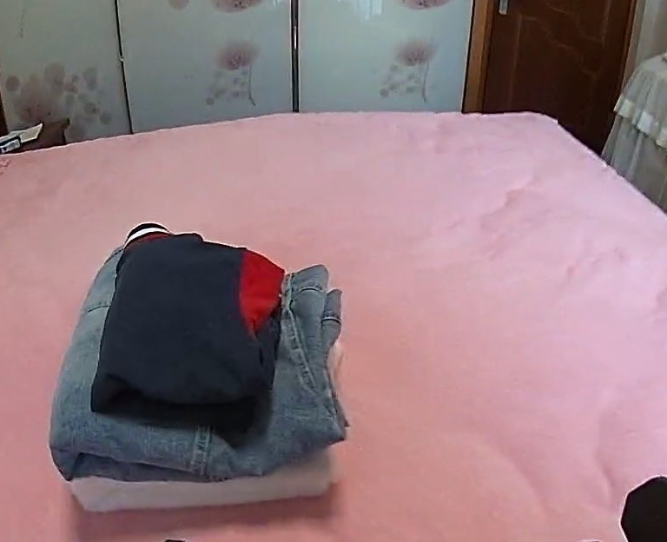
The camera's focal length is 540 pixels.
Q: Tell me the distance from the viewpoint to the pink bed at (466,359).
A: Roughly 62.3 centimeters
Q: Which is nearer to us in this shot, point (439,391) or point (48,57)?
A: Point (439,391)
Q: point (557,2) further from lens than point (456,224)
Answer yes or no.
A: Yes
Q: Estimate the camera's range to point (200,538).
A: Roughly 42.8 centimeters
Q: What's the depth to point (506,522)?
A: Roughly 43.1 centimeters
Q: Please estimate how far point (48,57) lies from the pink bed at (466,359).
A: Roughly 220.2 centimeters
